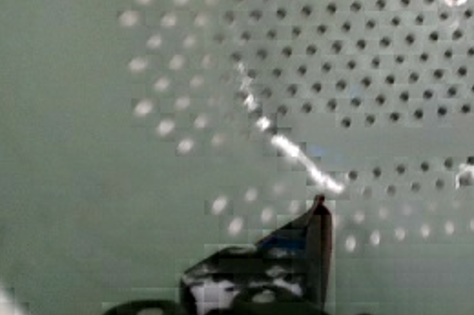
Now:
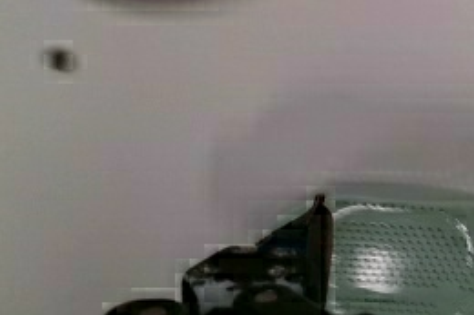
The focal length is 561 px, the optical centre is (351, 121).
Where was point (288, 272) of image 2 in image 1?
on the gripper
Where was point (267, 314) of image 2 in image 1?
on the gripper
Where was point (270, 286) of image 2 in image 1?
on the gripper
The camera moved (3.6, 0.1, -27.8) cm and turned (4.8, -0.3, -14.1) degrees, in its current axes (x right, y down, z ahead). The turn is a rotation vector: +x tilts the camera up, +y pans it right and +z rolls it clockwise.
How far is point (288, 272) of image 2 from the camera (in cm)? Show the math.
Match in image 1: it moves with the camera, so can't triangulate
Depth by eye ≈ 11.4 cm
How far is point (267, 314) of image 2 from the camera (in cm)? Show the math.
Match in image 1: it moves with the camera, so can't triangulate
Depth by eye ≈ 9.7 cm
